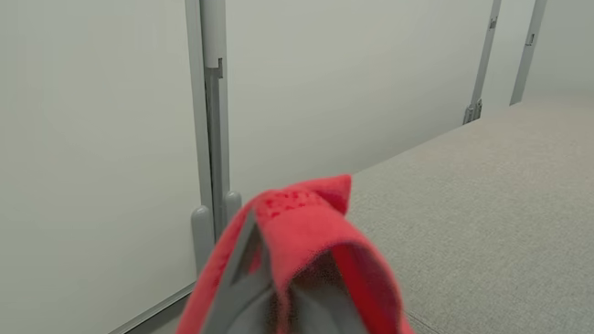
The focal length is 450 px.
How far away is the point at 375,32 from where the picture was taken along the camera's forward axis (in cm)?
103.2

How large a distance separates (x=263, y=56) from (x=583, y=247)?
58.0cm

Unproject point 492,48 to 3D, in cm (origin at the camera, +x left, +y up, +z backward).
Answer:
(-64.8, 39.2, -148.8)

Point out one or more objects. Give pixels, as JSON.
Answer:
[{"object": "clothing", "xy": [310, 221]}]

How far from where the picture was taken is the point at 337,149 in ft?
3.56

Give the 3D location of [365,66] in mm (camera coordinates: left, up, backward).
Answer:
(-160, 236, -1051)

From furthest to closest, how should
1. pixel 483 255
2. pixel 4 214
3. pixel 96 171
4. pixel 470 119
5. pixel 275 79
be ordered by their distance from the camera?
pixel 470 119, pixel 275 79, pixel 96 171, pixel 4 214, pixel 483 255

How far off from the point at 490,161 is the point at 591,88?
2.648 ft

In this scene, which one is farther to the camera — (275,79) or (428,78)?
(428,78)

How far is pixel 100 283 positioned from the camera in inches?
27.63

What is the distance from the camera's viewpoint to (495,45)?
1467 mm

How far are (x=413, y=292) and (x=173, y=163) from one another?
45.1cm

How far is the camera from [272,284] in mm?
77

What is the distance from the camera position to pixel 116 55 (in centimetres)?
61.5

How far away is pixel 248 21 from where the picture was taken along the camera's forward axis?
0.77 metres

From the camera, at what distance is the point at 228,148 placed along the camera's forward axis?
826mm

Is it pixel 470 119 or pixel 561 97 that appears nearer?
pixel 561 97

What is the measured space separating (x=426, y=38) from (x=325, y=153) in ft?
1.45
